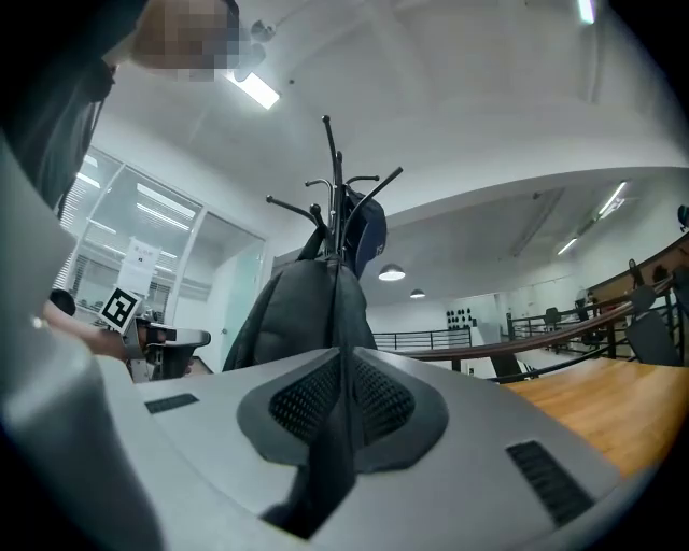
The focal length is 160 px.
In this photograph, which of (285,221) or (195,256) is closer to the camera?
(195,256)

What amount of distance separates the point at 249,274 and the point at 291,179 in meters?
1.569

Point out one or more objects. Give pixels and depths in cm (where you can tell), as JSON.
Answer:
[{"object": "navy cap", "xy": [369, 238], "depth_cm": 38.2}, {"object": "bag", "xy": [307, 313]}]

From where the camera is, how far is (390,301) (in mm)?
6161

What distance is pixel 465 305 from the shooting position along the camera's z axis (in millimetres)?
5809

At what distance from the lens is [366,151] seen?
6.258ft

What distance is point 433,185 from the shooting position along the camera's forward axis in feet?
4.299

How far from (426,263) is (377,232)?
14.627 feet

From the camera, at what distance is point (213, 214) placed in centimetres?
155.0

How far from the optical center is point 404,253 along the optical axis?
407.0cm

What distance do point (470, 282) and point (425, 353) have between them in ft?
17.374

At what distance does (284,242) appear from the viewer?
2253mm

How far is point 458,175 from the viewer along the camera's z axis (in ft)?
3.927

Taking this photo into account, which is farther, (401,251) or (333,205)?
(401,251)

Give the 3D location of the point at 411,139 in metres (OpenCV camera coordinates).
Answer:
(0.836, -1.625, 1.617)

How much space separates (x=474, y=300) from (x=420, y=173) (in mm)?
6613

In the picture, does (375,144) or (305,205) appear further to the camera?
(305,205)

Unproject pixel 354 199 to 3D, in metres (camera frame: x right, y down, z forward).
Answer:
(0.028, -0.192, 0.422)
